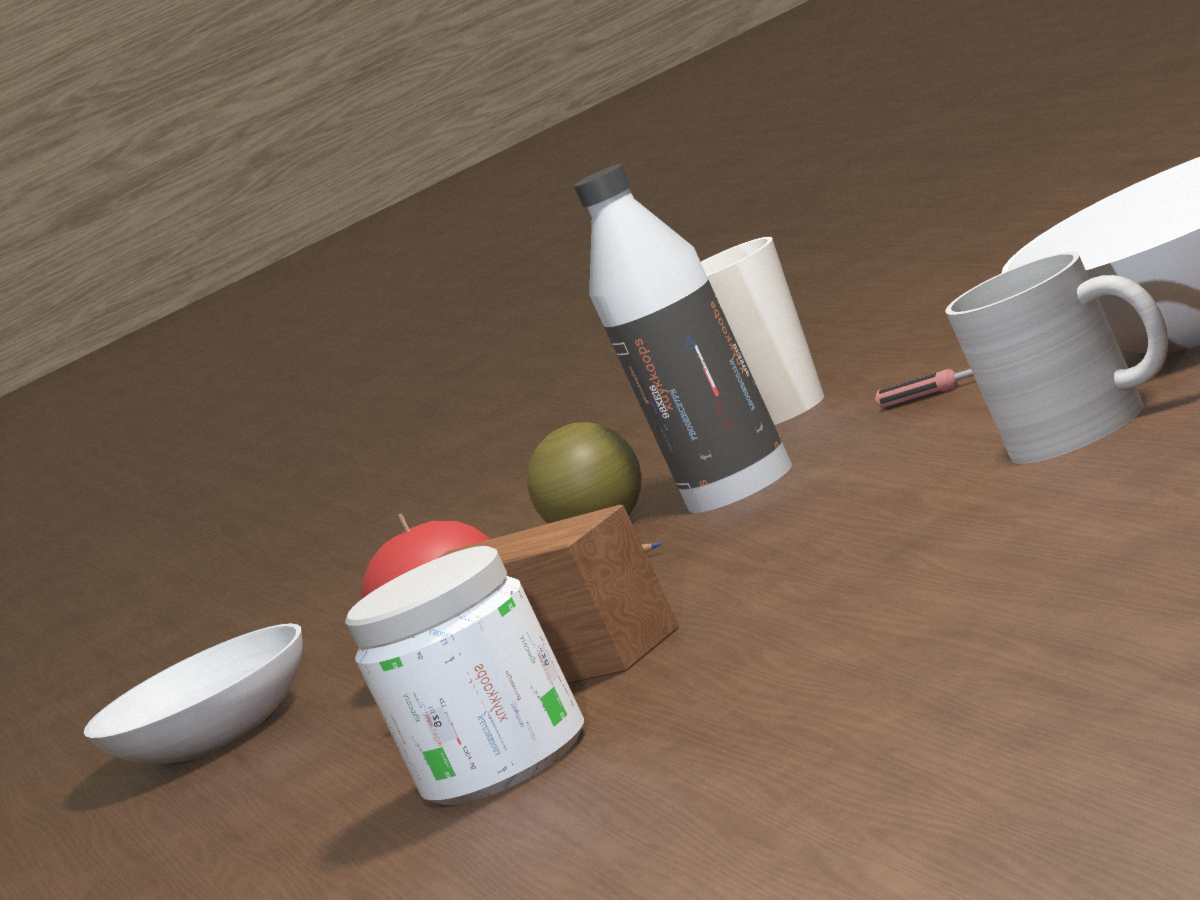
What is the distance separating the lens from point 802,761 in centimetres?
146.9

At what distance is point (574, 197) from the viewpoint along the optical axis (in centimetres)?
370.0

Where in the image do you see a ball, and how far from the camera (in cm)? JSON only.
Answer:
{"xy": [582, 472], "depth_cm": 202.7}

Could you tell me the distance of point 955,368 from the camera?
6.790 ft

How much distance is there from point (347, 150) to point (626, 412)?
2.12 m

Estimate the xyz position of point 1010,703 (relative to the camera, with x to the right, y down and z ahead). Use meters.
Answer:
(0.165, 0.102, 1.420)

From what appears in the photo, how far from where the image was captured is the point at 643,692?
1.69 meters

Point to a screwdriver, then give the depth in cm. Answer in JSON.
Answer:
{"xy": [919, 388], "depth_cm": 202.2}

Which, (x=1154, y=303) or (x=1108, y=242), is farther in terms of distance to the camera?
(x=1108, y=242)

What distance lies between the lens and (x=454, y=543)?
188.5cm

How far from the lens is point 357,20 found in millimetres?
4459

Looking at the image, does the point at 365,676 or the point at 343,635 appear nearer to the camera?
the point at 365,676

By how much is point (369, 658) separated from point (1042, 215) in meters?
0.92

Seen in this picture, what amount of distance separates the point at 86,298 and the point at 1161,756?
10.577 feet

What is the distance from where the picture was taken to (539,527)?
179.4 cm

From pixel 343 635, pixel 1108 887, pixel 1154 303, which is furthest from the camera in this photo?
pixel 343 635

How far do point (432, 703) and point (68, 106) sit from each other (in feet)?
9.37

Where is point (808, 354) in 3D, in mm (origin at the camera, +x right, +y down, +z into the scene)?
(127, -58, 2149)

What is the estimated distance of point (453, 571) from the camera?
64.51 inches
